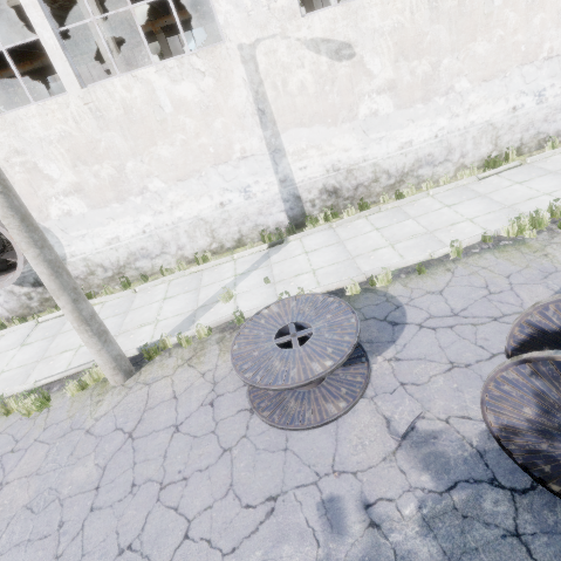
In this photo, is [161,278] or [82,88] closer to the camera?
[82,88]

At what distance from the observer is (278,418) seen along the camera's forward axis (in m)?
5.83

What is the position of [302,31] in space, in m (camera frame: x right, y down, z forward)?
(0.56, -6.27, 8.81)

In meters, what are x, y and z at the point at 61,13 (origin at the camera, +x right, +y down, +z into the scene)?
(-11.65, -14.25, 19.00)

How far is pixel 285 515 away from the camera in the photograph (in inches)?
186

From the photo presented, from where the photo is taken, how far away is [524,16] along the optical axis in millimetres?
9131

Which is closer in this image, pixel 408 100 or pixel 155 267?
pixel 408 100

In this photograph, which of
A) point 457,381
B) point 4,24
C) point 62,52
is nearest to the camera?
point 457,381

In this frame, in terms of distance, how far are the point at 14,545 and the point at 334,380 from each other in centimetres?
491

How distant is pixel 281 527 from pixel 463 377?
3.09m

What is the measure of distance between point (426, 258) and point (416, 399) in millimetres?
3635

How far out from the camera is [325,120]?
391 inches

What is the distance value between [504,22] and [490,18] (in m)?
0.44

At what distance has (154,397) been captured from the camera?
715 centimetres

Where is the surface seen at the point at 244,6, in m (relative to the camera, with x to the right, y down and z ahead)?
(-0.87, -6.60, 8.43)

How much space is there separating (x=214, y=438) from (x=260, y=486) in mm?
1153

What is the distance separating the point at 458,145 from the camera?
35.1 ft

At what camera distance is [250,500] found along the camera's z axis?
501 centimetres

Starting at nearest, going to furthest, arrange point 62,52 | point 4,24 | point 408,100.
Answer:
point 62,52 → point 408,100 → point 4,24

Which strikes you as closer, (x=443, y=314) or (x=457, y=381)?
(x=457, y=381)

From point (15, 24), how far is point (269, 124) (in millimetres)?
17647

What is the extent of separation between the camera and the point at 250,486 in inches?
203

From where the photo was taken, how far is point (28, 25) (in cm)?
1916
